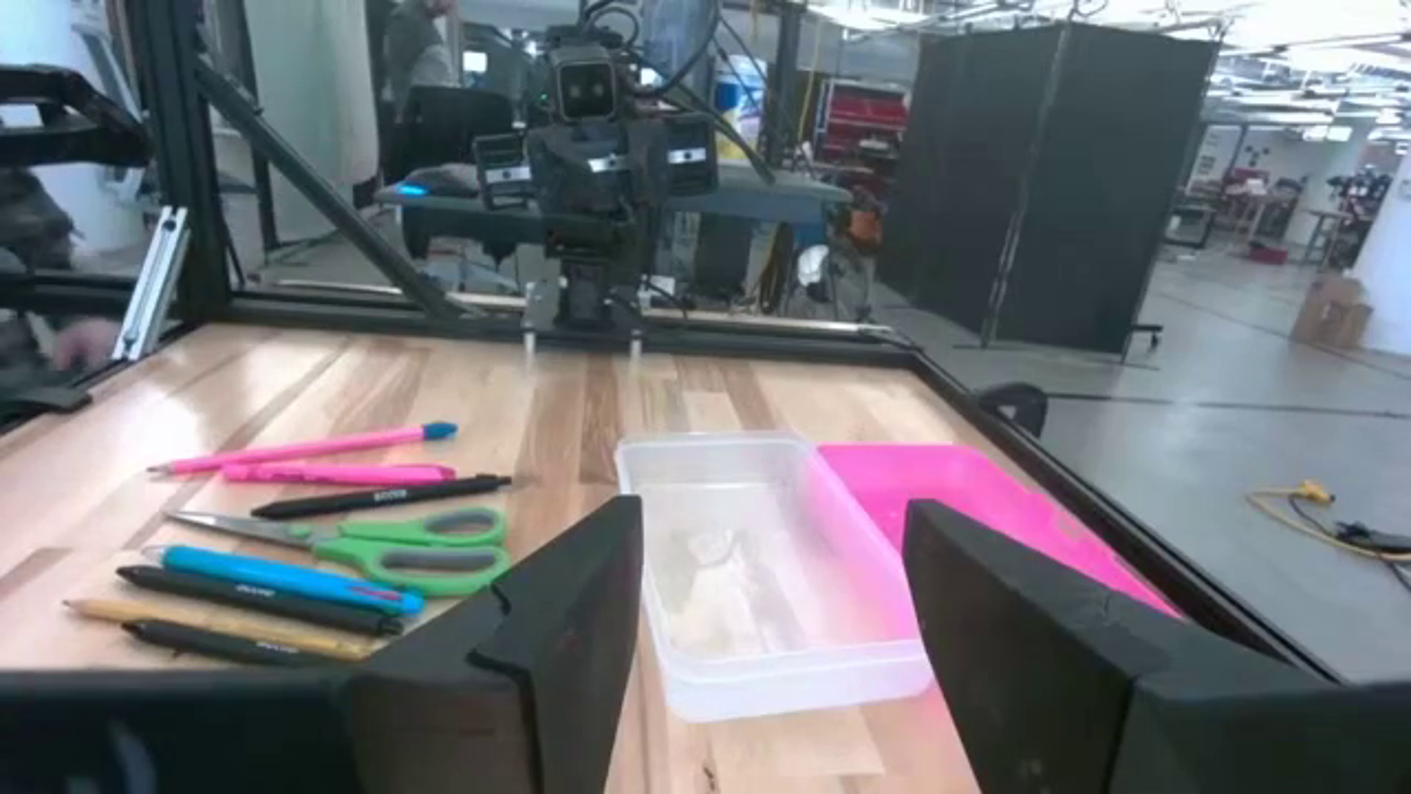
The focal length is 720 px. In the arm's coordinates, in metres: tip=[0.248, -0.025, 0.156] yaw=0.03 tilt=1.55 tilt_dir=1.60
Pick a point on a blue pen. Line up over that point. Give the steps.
Blue pen: at (311, 583)
Going straight down, the gripper lands: below the image
Error right in the image ≈ -0.175 m
Error up in the image ≈ 0.190 m
Image right, in the arm's axes = (cos(yaw), sin(yaw)) = (cos(0.03), sin(0.03)) = (1.000, 0.030)
Image up, in the arm's axes = (-sin(yaw), cos(yaw)) = (-0.030, 1.000)
Move = error right · image right + error up · image up = -0.175 · (1.000, 0.030) + 0.190 · (-0.030, 1.000) = (-0.181, 0.185) m
Goal = tip + move = (0.248, -0.025) + (-0.181, 0.185) = (0.067, 0.160) m
Distance to move = √((-0.181)² + 0.185²) = 0.259 m
Lined up before moving (within 0.02 m)? 0.259 ≥ 0.02, so no
